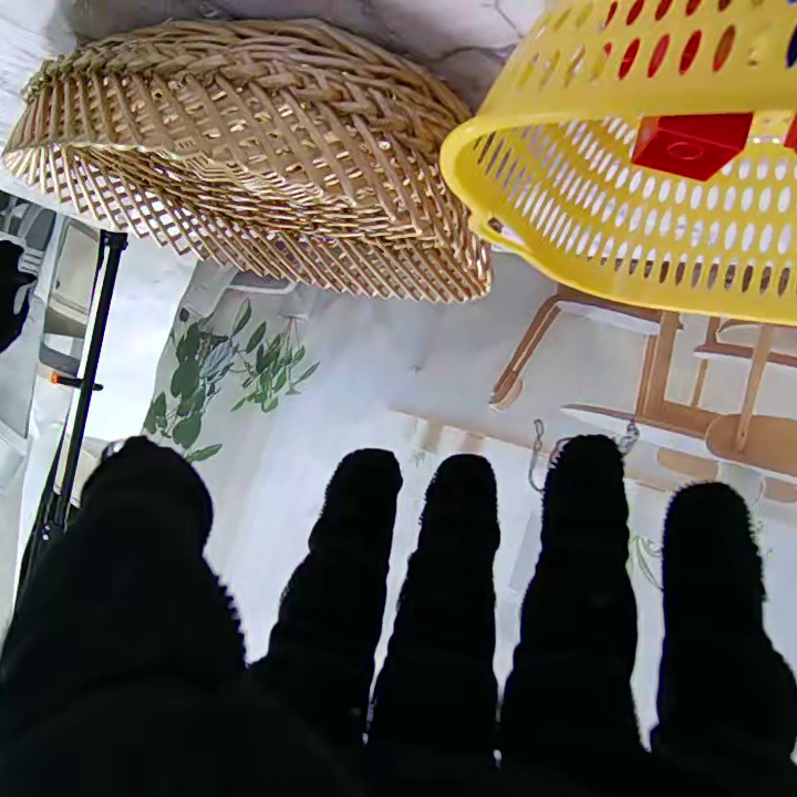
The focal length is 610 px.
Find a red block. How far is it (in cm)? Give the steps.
Location: (687, 145)
Edge pixels: (633, 150), (743, 146)
Apparent size = √((743 − 633)² + (150 − 146)²) = 110 px
True size ≈ 3.8 cm
Distance from the camera = focal length × true size ÷ apparent size = 610 × 3.8 ÷ 110 = 21.1 cm
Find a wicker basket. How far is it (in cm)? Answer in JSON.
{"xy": [239, 136], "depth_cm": 23.0}
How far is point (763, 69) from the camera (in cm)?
11.8
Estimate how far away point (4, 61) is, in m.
0.37
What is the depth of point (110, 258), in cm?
106.4
